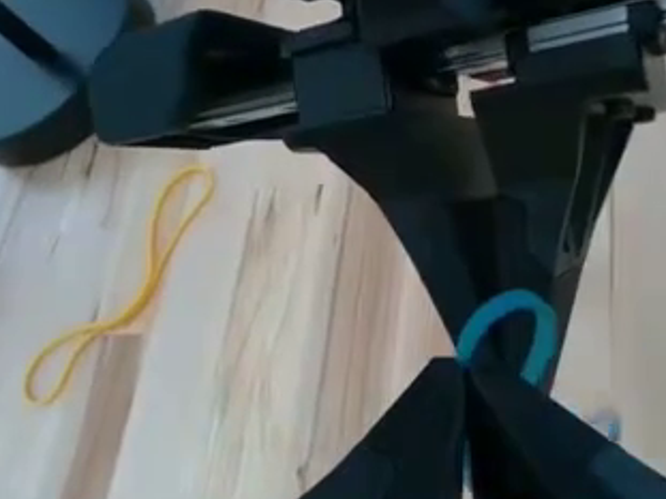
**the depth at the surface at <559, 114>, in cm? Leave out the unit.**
12.3

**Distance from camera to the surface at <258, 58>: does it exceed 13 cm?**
Yes.

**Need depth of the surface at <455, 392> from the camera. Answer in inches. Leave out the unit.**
3.5

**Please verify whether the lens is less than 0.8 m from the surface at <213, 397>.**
Yes.

